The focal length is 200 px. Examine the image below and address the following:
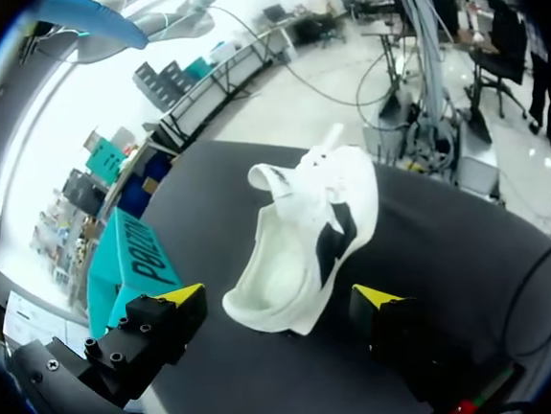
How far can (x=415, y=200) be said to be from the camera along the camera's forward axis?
9.66 inches

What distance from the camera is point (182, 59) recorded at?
212.2cm

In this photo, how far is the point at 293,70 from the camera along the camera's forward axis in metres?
2.694

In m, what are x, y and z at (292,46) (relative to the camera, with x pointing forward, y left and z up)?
(2.822, -0.294, 2.925)

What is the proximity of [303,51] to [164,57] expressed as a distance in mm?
2587

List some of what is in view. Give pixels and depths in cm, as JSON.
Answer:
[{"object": "shoe", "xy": [304, 235], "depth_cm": 19.5}]

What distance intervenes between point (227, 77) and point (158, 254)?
3.338 metres

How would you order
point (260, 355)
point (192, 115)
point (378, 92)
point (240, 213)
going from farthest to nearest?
point (192, 115) > point (378, 92) > point (240, 213) > point (260, 355)

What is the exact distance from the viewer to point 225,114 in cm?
290.0

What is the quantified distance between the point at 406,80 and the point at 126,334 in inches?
88.25

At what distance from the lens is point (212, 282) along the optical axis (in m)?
0.359

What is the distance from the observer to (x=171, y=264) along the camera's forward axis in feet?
1.468

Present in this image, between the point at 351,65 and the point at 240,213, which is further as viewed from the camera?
the point at 351,65

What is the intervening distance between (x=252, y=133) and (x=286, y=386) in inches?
88.67

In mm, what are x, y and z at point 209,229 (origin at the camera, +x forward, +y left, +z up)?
(441, 150, -51)

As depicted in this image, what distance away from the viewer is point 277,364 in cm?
22.4

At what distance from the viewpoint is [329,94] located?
1881 millimetres

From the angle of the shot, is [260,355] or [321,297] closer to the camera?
[321,297]
